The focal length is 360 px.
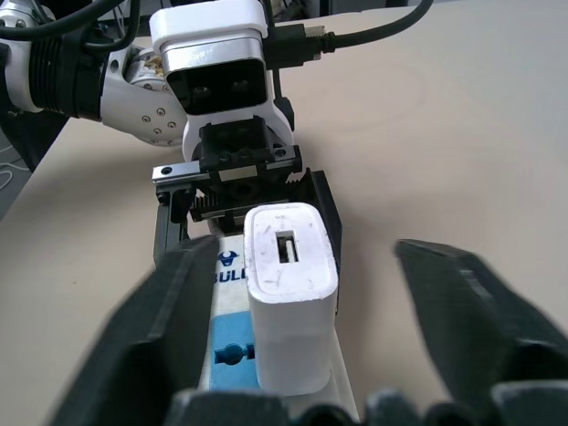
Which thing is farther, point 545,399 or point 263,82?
point 263,82

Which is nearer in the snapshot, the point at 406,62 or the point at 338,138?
the point at 338,138

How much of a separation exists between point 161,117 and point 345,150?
0.463 ft

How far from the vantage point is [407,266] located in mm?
104

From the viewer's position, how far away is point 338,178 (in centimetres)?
26.3

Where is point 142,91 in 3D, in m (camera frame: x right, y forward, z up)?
(-0.096, 0.245, 0.083)

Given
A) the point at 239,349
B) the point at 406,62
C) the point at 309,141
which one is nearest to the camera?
the point at 239,349

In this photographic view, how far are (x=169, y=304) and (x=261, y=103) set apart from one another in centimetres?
12.5

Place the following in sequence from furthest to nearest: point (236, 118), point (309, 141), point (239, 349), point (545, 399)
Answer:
point (309, 141), point (236, 118), point (239, 349), point (545, 399)

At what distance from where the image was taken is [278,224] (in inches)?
4.54

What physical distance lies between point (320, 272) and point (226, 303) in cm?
5.3

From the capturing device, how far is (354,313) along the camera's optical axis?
0.176 metres

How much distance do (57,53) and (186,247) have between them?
211mm

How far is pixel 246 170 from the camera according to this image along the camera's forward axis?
6.59 inches

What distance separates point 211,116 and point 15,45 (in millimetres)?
152

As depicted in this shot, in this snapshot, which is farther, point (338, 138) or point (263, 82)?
point (338, 138)

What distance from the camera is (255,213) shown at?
119 millimetres

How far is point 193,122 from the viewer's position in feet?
0.564

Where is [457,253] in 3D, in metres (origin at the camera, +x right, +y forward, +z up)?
(0.039, 0.082, -0.009)

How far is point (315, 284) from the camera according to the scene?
0.324ft

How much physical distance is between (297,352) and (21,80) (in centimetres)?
24.6

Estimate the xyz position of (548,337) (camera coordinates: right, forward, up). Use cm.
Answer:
(4.5, 6.2, -2.1)

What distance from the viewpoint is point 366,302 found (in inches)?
7.10
